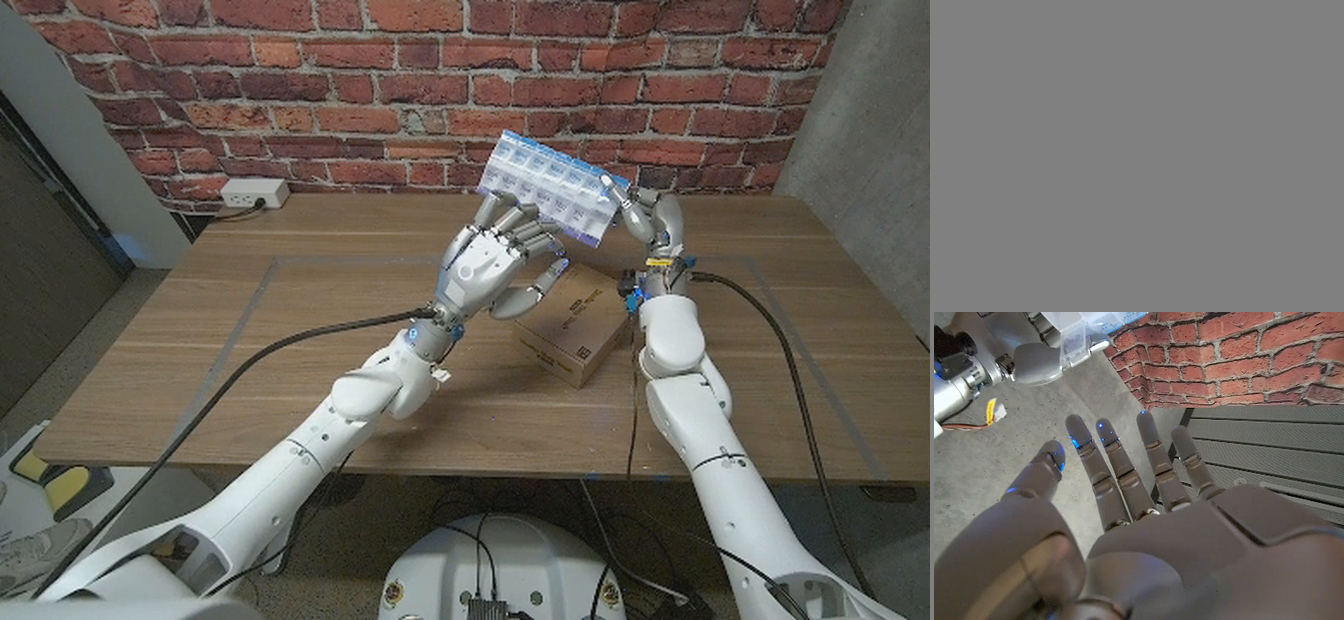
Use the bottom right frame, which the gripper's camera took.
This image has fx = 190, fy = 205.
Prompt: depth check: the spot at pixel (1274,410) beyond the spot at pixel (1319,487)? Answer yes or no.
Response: Yes.

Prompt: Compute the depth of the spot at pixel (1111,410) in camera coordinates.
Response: 1.095 metres.

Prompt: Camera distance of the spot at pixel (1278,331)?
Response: 0.534 metres.

